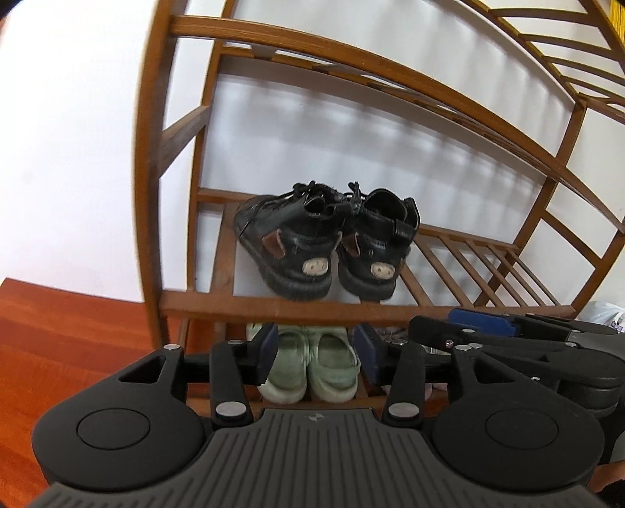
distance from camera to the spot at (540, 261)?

roughly 671 millimeters

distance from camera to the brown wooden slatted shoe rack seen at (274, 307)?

roughly 239 millimeters

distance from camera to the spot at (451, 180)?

roughly 461 millimeters

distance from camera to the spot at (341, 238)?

roughly 273 millimeters

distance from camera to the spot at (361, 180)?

roughly 432 millimeters

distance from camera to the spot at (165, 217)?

roughly 403 millimeters

